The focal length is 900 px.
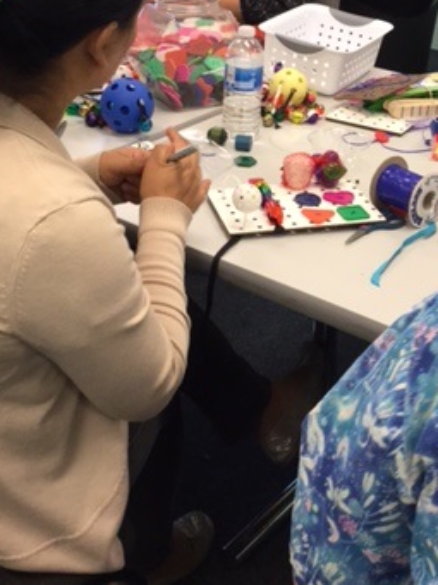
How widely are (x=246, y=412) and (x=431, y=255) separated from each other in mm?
568

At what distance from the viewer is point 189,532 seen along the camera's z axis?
1749 millimetres

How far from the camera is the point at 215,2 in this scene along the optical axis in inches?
82.4

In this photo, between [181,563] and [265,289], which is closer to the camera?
[265,289]

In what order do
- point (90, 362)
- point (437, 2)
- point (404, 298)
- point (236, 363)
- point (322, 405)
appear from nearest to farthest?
point (322, 405), point (90, 362), point (404, 298), point (236, 363), point (437, 2)

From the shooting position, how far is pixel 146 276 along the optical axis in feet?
3.59

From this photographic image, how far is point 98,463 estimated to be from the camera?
3.44ft

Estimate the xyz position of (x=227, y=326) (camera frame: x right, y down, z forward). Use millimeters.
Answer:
(23, 87, 2401)

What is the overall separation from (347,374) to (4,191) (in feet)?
1.20

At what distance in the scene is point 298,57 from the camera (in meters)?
1.83

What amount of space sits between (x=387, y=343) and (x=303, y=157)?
0.82 metres

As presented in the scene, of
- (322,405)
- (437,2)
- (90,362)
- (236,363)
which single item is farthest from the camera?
(437,2)

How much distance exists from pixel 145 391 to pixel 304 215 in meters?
0.46

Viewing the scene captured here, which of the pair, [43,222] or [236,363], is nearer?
[43,222]

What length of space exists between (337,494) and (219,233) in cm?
65

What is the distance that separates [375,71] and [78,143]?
2.42 ft

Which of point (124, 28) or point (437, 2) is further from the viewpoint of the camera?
point (437, 2)

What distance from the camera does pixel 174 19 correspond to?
6.35 feet

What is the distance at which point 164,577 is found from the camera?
5.51ft

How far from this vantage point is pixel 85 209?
862mm

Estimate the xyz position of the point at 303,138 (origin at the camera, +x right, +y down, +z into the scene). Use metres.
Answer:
(0.16, -0.28, 1.64)

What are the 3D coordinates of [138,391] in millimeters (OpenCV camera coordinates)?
(-87, 105, 982)

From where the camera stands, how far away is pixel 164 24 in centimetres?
195
